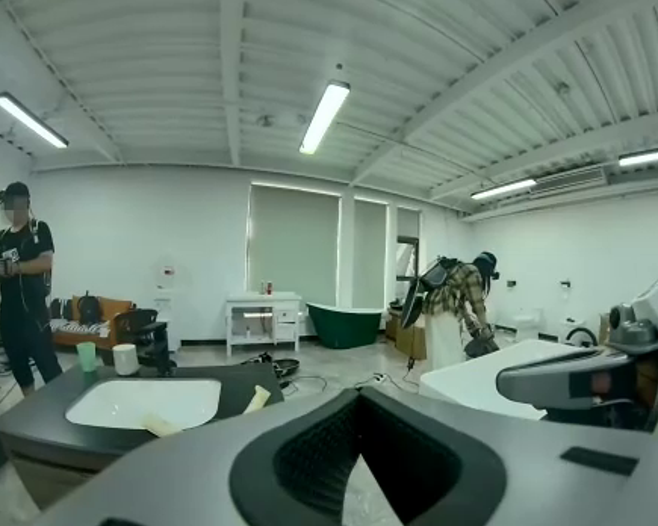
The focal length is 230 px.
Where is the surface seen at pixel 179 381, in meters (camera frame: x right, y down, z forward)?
(-0.513, 0.388, 0.648)

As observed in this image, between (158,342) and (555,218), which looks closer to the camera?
(158,342)

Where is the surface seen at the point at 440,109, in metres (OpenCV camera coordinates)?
(1.068, -1.552, 1.885)

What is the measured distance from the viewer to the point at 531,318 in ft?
10.072

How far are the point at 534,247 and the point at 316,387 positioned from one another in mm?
4672

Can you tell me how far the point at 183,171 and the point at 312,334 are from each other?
335.8 centimetres

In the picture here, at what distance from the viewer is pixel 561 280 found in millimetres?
2924

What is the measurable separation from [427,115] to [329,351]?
323.7 centimetres

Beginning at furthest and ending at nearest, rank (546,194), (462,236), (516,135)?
(462,236) → (546,194) → (516,135)

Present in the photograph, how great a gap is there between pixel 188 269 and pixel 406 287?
4.082 metres

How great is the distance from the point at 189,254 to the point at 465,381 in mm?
3670

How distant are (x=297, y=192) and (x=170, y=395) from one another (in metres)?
3.749

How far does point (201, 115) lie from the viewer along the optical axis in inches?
91.60

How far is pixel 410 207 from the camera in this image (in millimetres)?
4635

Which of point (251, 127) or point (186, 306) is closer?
point (251, 127)

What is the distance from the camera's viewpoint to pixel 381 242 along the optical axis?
174.48 inches

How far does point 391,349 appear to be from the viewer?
3177mm

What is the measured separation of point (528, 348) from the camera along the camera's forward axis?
1333 millimetres

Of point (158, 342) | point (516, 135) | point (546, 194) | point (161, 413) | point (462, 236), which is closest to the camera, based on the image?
point (161, 413)

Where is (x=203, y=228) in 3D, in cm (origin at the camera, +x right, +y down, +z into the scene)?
(-192.3, -53.4, 331.7)

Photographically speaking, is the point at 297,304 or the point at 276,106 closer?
the point at 276,106

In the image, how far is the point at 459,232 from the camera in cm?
491.7

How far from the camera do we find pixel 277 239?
3779 mm
